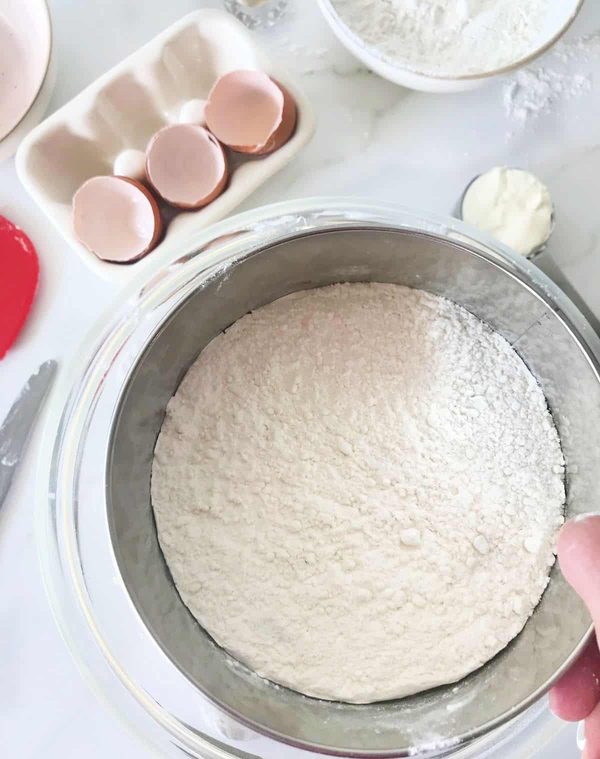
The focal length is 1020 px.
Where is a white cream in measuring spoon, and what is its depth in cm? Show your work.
Pixel: (510, 208)
Edges: (471, 184), (549, 233)
Span in the image = √((549 - 471)² + (233 - 184)²) = 92 px
Real span ≈ 4.7 cm
Depth = focal length × real span / span in the image = 1020 × 4.7 / 92 = 52.1 cm
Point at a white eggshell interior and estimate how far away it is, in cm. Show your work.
Pixel: (113, 218)
Edges: (83, 184), (143, 252)
Span in the image = √((143 - 83)² + (252 - 184)²) = 91 px
Real span ≈ 4.5 cm
Depth = focal length × real span / span in the image = 1020 × 4.5 / 91 = 50.4 cm
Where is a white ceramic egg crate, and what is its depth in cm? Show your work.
Pixel: (139, 119)
Edges: (39, 206), (265, 53)
Span in the image = √((265 - 39)² + (206 - 53)²) = 273 px
Real span ≈ 13.8 cm
Depth = focal length × real span / span in the image = 1020 × 13.8 / 273 = 51.6 cm
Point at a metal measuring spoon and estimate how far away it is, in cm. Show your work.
Pixel: (536, 249)
Edges: (463, 191), (549, 239)
Span in the image = √((549 - 463)² + (239 - 191)²) = 98 px
Real span ≈ 5.0 cm
Depth = focal length × real span / span in the image = 1020 × 5.0 / 98 = 52.0 cm
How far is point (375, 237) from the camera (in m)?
0.476
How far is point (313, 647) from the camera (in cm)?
48.2
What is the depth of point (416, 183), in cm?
53.6
